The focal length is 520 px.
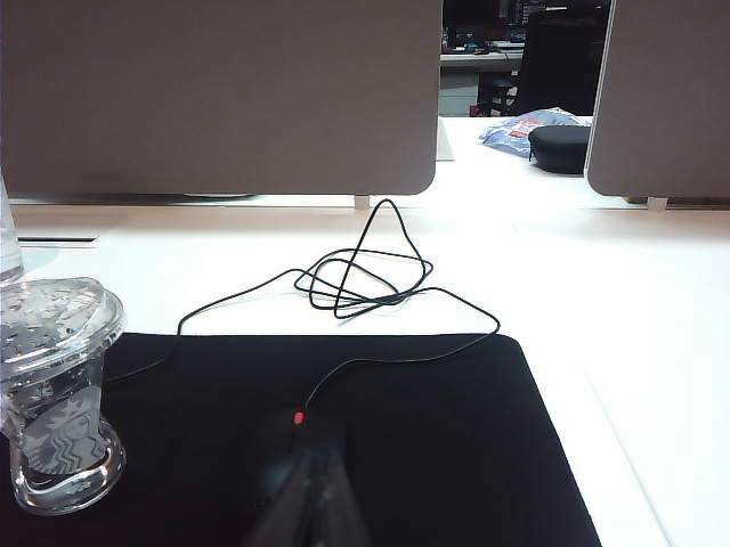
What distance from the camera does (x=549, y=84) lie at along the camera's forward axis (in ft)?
8.511

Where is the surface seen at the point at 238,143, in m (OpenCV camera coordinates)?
(-0.177, -0.172, 0.694)

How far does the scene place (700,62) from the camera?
61.3 centimetres

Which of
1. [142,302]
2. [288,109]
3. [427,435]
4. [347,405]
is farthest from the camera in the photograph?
[288,109]

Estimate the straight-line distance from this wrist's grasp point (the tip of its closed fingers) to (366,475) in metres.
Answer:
0.217

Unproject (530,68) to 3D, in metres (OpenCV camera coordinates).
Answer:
(0.790, -1.006, 2.582)

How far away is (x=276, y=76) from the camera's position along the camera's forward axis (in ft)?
2.134

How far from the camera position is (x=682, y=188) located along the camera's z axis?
687 millimetres

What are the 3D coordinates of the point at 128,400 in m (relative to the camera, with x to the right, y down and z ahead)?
(-0.168, 0.089, 0.360)

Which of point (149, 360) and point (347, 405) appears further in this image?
point (149, 360)

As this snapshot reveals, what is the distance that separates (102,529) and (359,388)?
0.566ft

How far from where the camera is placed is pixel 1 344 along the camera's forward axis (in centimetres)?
23.8

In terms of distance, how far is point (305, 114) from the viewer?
0.669 metres

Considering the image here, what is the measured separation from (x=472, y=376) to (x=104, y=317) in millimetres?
246

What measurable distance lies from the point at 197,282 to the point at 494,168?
586 millimetres

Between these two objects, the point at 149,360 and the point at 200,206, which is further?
the point at 200,206

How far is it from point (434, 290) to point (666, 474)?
25.7cm

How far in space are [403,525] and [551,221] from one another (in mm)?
499

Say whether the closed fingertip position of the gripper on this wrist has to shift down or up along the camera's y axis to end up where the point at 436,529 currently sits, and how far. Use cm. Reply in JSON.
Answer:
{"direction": "down", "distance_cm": 9.5}

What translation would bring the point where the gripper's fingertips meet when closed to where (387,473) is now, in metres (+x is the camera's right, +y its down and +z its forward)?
(0.018, 0.079, 0.204)

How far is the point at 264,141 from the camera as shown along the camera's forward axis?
69.1 cm

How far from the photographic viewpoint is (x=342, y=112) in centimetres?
66.5

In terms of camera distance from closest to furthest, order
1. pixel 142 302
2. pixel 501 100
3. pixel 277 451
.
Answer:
pixel 277 451 → pixel 142 302 → pixel 501 100

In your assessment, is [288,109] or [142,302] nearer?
[142,302]

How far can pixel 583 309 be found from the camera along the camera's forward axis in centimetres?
47.2

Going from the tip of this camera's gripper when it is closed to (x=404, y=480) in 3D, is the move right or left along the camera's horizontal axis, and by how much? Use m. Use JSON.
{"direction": "right", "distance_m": 0.028}

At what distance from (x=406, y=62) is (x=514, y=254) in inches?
10.57
